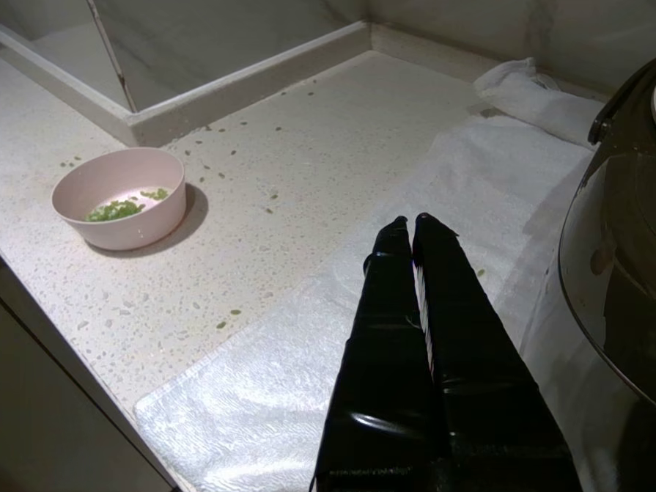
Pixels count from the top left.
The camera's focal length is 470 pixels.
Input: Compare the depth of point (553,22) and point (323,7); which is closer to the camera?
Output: point (553,22)
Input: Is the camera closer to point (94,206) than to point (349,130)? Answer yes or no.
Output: yes
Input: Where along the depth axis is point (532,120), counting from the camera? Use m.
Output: approx. 0.532 m
